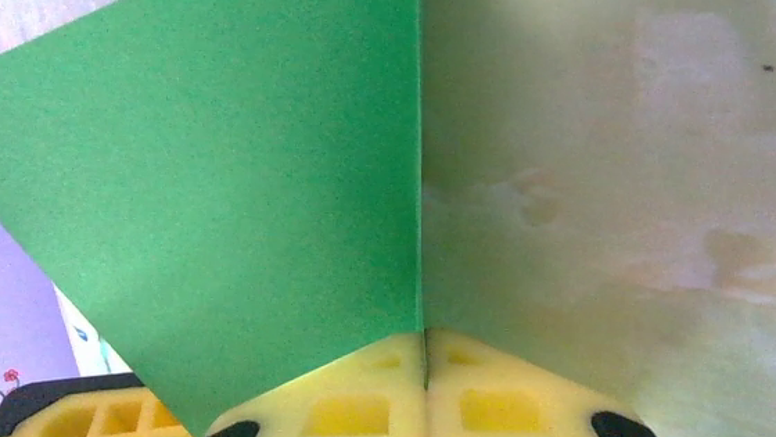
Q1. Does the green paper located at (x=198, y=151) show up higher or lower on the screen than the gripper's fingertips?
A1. higher

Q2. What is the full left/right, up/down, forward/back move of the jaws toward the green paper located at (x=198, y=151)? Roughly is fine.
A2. 4 centimetres to the left; 3 centimetres up; 1 centimetre forward

